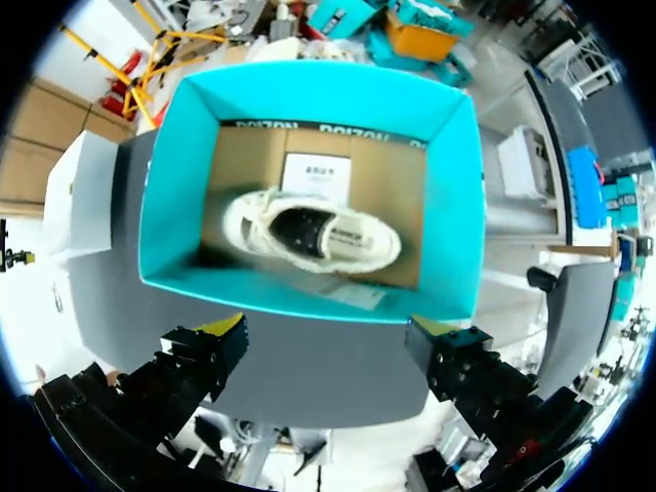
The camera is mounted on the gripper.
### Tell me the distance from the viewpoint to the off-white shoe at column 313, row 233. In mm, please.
287

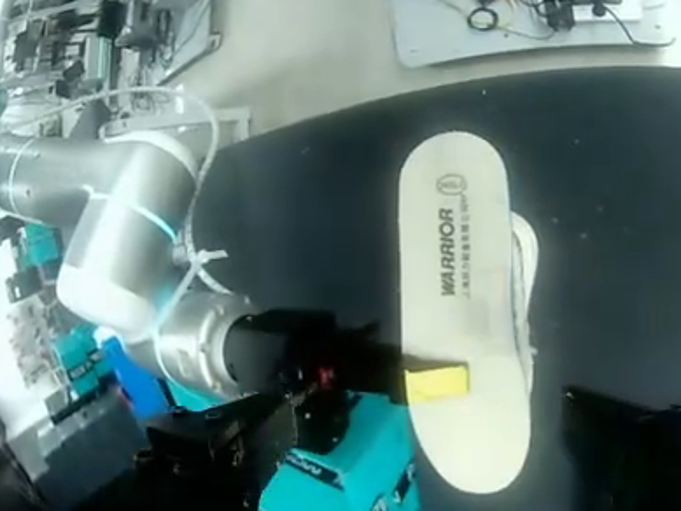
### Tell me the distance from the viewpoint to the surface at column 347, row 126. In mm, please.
400

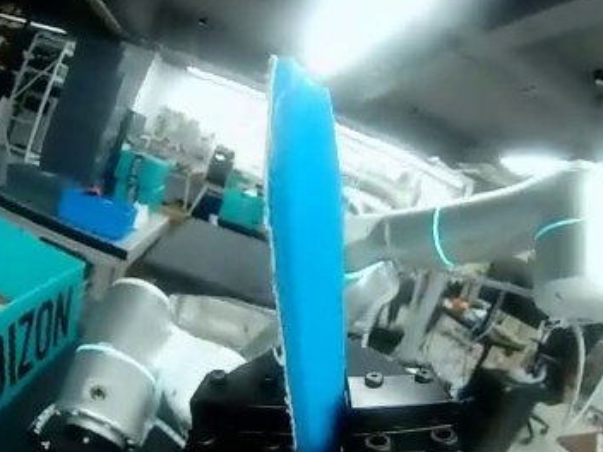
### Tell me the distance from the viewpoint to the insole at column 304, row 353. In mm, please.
69

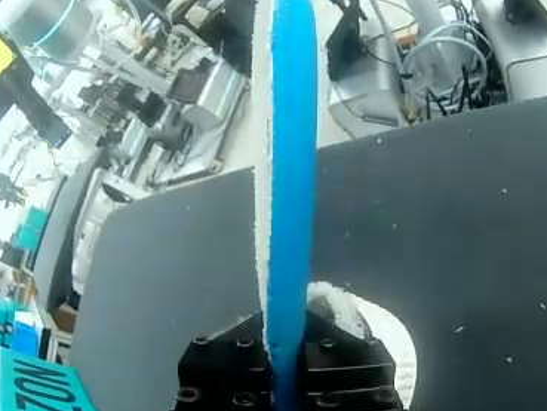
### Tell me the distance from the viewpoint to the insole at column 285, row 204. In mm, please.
73

